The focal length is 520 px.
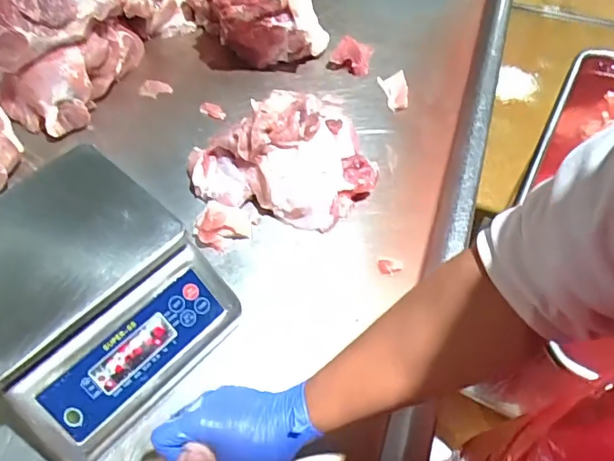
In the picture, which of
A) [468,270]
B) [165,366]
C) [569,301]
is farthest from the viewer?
[165,366]

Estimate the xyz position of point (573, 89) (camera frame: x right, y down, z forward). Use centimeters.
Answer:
(55.2, -29.2, 106.9)

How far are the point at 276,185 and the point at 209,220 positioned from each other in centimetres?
9.7

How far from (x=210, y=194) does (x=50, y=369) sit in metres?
0.285

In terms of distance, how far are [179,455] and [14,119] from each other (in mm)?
579

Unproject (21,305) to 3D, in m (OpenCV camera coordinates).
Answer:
(-0.269, 0.070, 0.487)

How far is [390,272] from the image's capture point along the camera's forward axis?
632mm

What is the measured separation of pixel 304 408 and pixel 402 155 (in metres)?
0.431

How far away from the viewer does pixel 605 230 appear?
0.864ft

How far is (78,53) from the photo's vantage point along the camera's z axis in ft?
2.388

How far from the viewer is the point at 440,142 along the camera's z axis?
0.770 metres

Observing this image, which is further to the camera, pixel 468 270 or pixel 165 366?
pixel 165 366

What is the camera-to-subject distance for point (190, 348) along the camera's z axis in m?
0.537

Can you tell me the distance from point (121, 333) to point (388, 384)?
0.267m

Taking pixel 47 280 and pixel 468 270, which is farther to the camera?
pixel 47 280

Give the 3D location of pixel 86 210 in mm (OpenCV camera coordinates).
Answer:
(-228, -20, 536)

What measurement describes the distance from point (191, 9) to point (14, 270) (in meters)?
0.568

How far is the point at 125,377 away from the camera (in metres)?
0.503

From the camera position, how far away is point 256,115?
0.665 metres

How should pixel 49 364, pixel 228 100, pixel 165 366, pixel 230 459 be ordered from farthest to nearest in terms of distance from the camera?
1. pixel 228 100
2. pixel 165 366
3. pixel 49 364
4. pixel 230 459

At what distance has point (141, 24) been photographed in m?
0.852

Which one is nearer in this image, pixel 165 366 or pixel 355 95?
pixel 165 366

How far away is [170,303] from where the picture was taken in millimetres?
528
